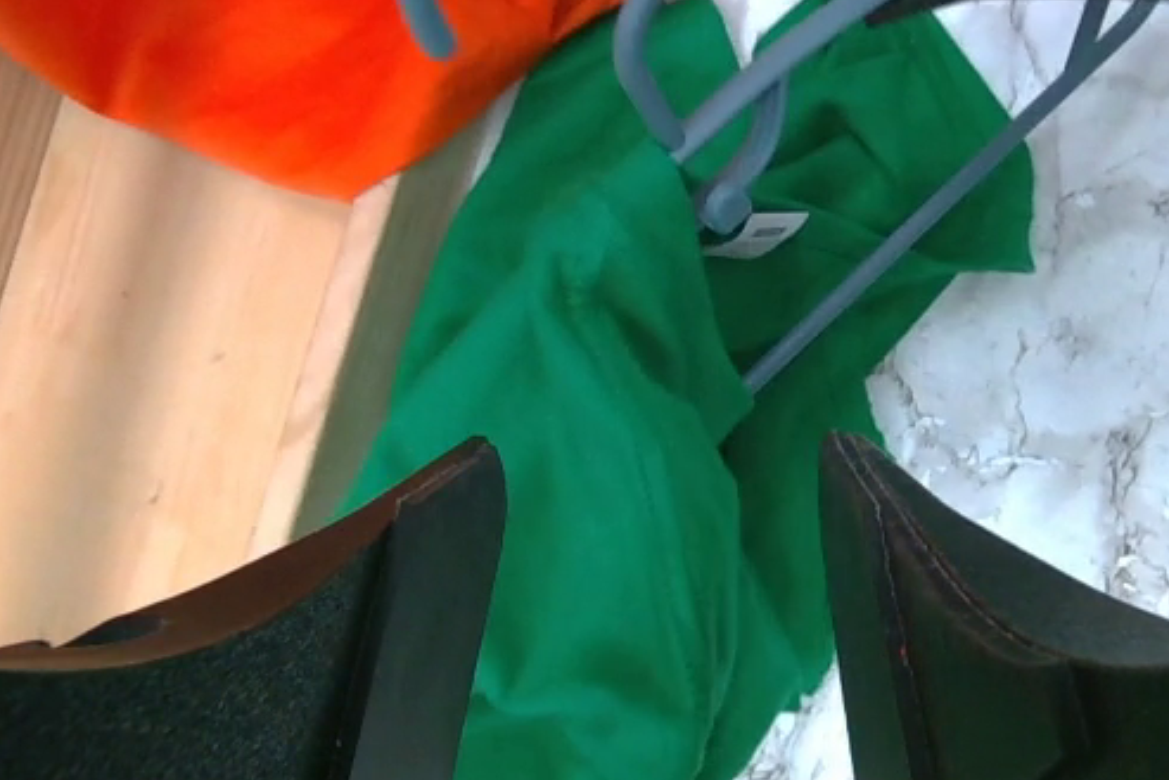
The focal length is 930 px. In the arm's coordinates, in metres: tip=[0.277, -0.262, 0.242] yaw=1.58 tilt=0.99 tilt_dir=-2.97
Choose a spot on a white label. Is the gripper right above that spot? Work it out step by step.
White label: pixel (759, 238)
Where the gripper would land: (818, 440)
Offset right in the image ≈ -0.009 m
Offset up in the image ≈ 0.066 m
Image right, in the arm's axes = (cos(yaw), sin(yaw)) = (cos(1.58), sin(1.58)) = (-0.009, 1.000)
Image up, in the arm's axes = (-sin(yaw), cos(yaw)) = (-1.000, -0.009)
Move = offset right · image right + offset up · image up = -0.009 · (-0.009, 1.000) + 0.066 · (-1.000, -0.009) = (-0.066, -0.010) m
Goal = tip + move = (0.277, -0.262) + (-0.066, -0.010) = (0.211, -0.272) m
Length of the move = √((-0.066)² + (-0.010)²) = 0.067 m
Lined up (within 0.02 m)? 0.067 ≥ 0.02, so no
